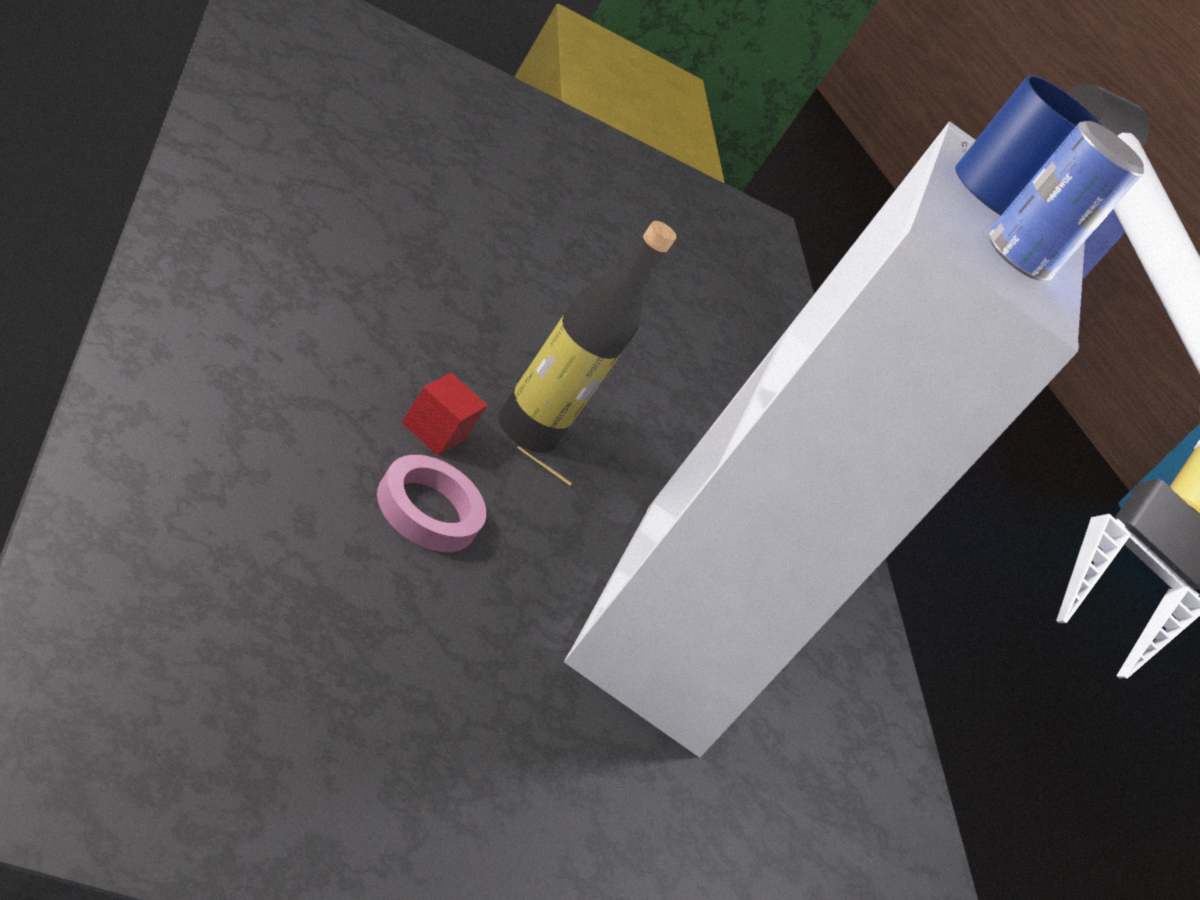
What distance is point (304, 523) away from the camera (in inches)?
57.37

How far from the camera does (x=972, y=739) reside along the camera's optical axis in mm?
3012

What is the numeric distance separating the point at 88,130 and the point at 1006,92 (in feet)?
9.631

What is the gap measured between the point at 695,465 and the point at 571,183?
0.709 metres

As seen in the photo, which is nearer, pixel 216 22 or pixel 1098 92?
pixel 1098 92

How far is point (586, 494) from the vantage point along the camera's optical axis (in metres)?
1.731

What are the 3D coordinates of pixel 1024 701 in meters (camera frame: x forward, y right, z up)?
(3.214, 0.891, -0.528)

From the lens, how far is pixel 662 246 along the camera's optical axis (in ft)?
5.241

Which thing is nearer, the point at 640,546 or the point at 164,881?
the point at 164,881

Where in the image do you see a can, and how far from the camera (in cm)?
(1066, 201), 123.6 cm

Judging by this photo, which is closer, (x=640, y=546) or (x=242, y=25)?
(x=640, y=546)

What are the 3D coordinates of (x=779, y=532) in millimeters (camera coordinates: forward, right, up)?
(1370, 161, -74)

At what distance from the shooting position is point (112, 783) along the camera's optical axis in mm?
1148

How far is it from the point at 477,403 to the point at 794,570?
0.436 metres

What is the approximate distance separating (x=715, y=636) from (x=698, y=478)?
1.046 ft

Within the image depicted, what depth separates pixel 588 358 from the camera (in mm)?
1656

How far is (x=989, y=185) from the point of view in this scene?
135.0 centimetres

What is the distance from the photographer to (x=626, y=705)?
4.958 ft
